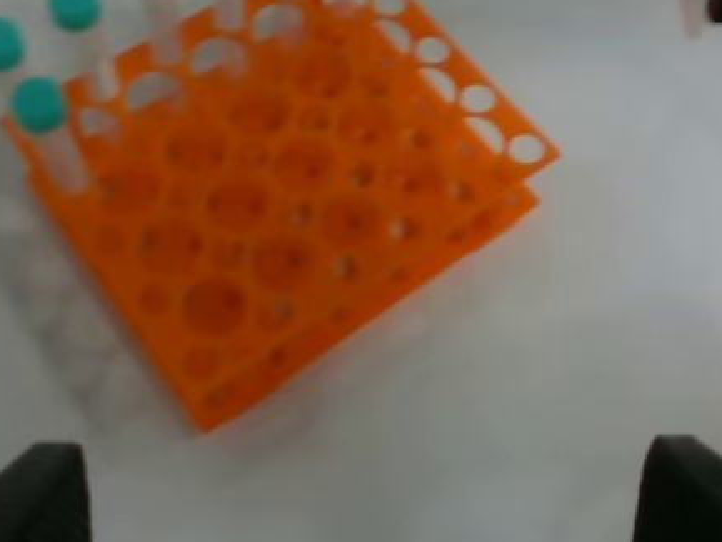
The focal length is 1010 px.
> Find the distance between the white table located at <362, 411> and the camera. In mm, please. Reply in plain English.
The white table located at <362, 411> is at a depth of 468 mm.
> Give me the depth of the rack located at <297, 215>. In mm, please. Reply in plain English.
Seen from the camera, the rack located at <297, 215> lies at a depth of 460 mm.
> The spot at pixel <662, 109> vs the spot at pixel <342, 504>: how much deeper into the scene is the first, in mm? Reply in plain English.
Relative to the camera, the spot at pixel <662, 109> is deeper than the spot at pixel <342, 504> by 109 mm.
